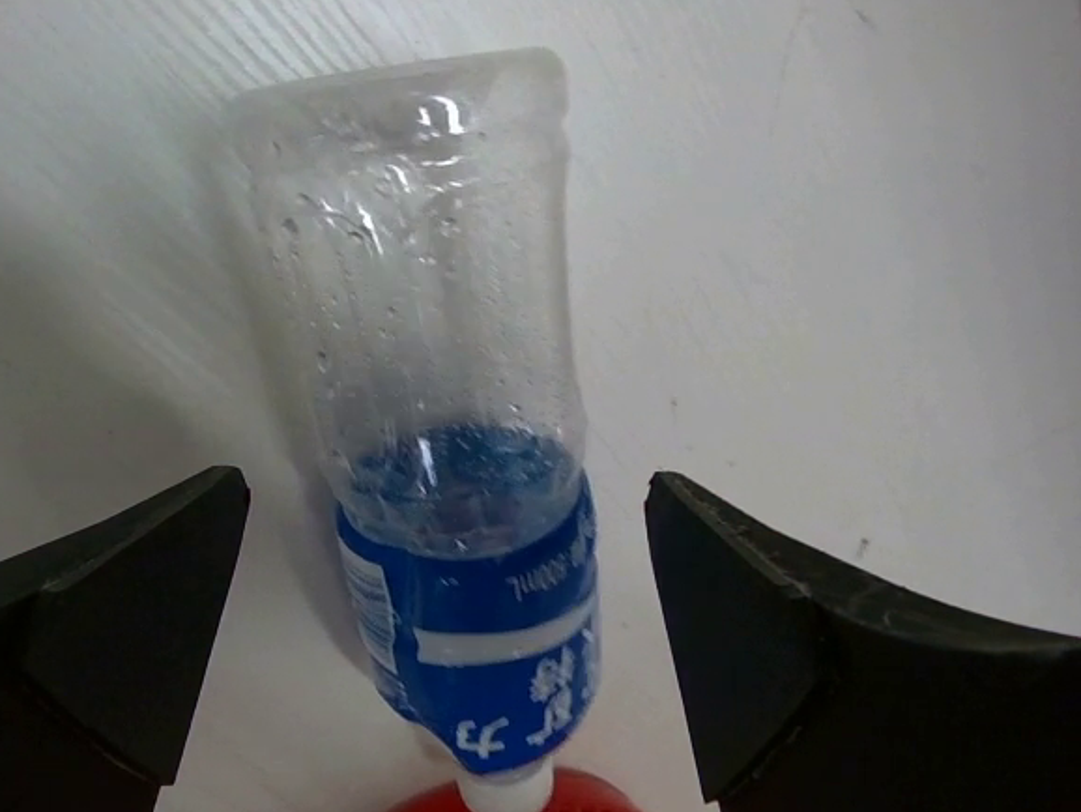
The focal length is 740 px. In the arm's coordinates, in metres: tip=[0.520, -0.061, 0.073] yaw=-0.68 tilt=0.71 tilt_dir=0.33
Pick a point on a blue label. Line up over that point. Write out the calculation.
Blue label: at (485, 603)
Going straight down, the gripper lands at: (394, 439)
Error right in the image ≈ 0.008 m
Error up in the image ≈ -0.028 m
Image right, in the arm's axes = (cos(yaw), sin(yaw)) = (cos(-0.68), sin(-0.68)) = (0.778, -0.629)
Image up, in the arm's axes = (-sin(yaw), cos(yaw)) = (0.629, 0.778)
Move = error right × image right + error up × image up = 0.008 × (0.778, -0.629) + (-0.028) × (0.629, 0.778) = (-0.011, -0.027) m
Goal = tip + move = (0.520, -0.061) + (-0.011, -0.027) = (0.509, -0.088) m
Distance to move = √((-0.011)² + (-0.027)²) = 0.029 m
Lined up already (within 0.02 m)? 0.029 ≥ 0.02, so no
